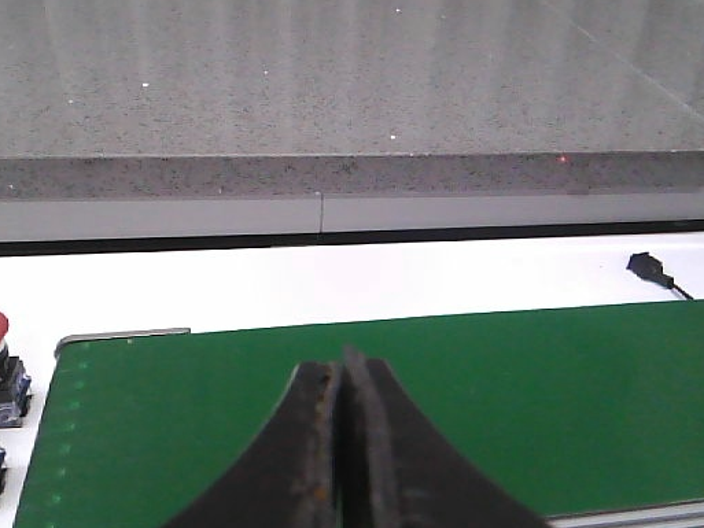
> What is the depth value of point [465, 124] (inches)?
around 24.7 inches
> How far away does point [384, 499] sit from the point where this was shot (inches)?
around 2.9 inches
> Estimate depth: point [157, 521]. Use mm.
around 312 millimetres
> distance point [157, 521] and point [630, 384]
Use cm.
around 27.2 centimetres
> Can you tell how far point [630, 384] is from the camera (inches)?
around 15.8 inches
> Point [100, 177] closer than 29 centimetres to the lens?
no
